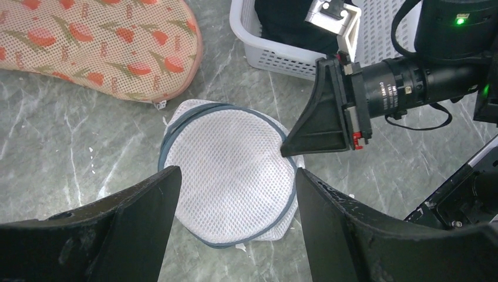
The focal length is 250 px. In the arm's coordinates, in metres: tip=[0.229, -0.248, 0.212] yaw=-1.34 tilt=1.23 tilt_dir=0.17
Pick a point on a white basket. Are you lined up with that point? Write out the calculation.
White basket: at (275, 57)
Spot straight below the gripper: (219, 201)
Error right in the picture ≈ 0.060 m
Error up in the picture ≈ 0.178 m
Picture right, in the arm's axes = (cos(yaw), sin(yaw)) = (cos(-1.34), sin(-1.34)) = (0.229, -0.973)
Picture up, in the arm's axes = (-sin(yaw), cos(yaw)) = (0.973, 0.229)
Move = error right × picture right + error up × picture up = 0.060 × (0.229, -0.973) + 0.178 × (0.973, 0.229) = (0.187, -0.018) m
New position = tip + move = (0.229, -0.248) + (0.187, -0.018) = (0.416, -0.266) m
Length of the move = √(0.187² + (-0.018)²) = 0.188 m
Lined up (within 0.02 m)? 0.188 ≥ 0.02, so no
